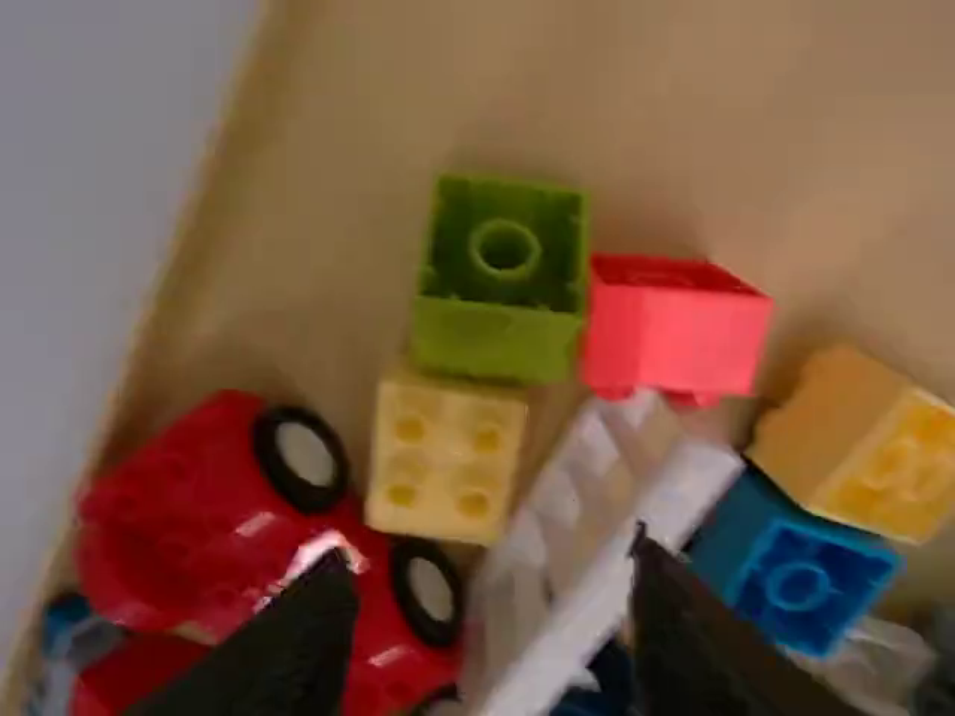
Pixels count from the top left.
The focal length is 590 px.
Guess how far the paler yellow brick @ (448, 455) is from the lens. Give it in inches. Answer in JSON. -> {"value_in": 5.1}
Quick one: is the paler yellow brick @ (448, 455) under 0.6 inches wide? Answer in JSON. -> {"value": false}
depth from camera for the glossy red vehicle @ (329, 537)
Give it in inches. Answer in JSON. -> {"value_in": 5.3}
